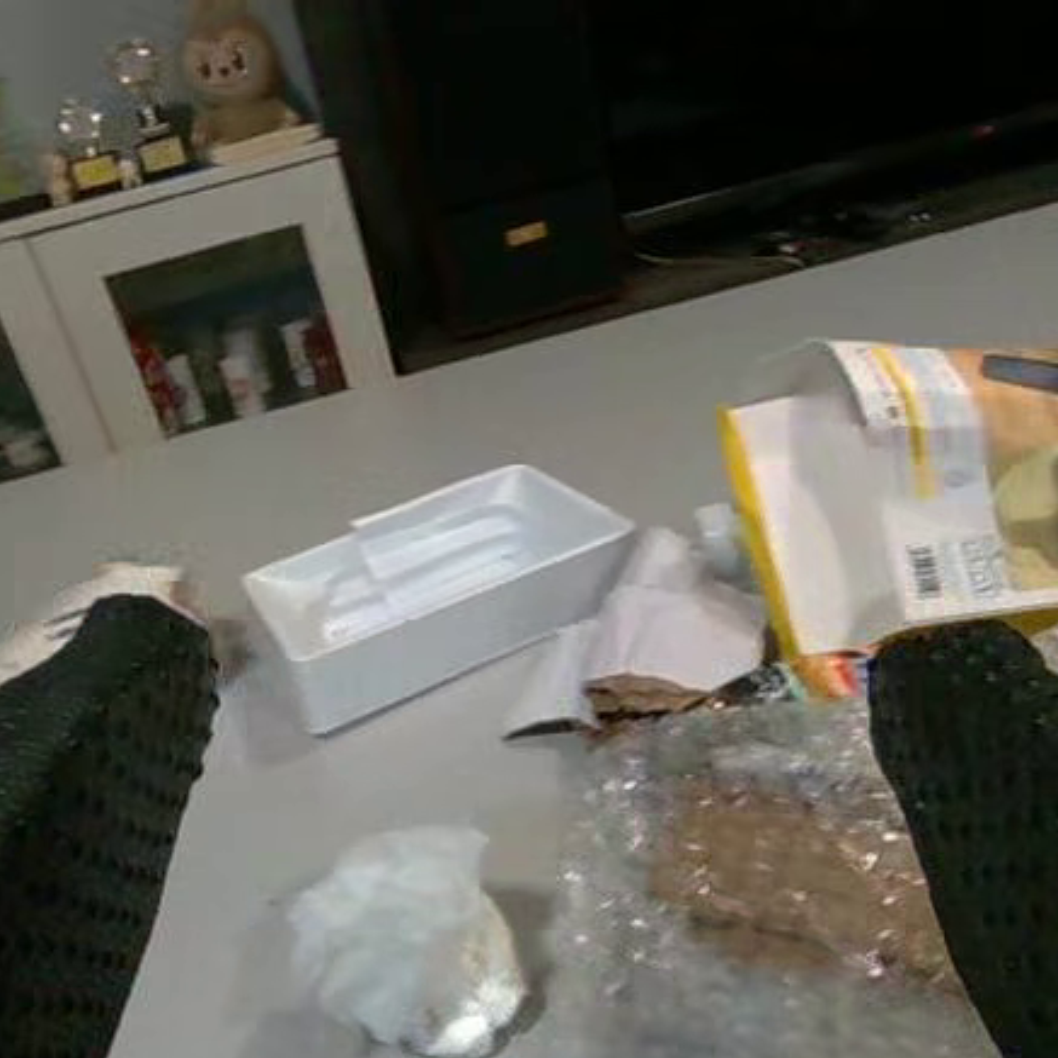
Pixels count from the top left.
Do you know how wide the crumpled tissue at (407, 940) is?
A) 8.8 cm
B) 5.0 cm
B)
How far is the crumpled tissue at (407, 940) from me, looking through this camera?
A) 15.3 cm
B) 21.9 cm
B)
